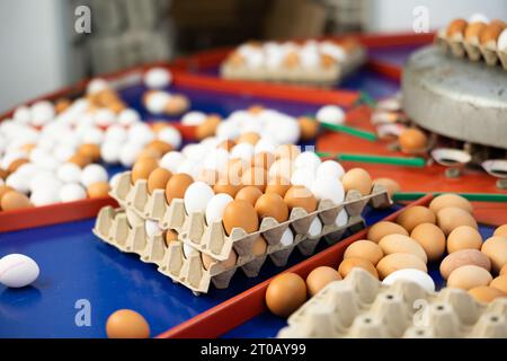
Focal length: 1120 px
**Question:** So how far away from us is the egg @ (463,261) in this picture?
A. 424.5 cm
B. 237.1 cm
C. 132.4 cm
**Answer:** C

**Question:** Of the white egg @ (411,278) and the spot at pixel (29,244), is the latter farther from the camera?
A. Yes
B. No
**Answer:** A

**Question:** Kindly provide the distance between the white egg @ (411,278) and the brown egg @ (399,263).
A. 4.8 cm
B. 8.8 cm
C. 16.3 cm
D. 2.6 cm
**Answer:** A

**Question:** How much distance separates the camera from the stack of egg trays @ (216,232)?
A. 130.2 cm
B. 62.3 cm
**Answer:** A

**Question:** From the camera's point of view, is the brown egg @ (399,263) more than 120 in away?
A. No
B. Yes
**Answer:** A

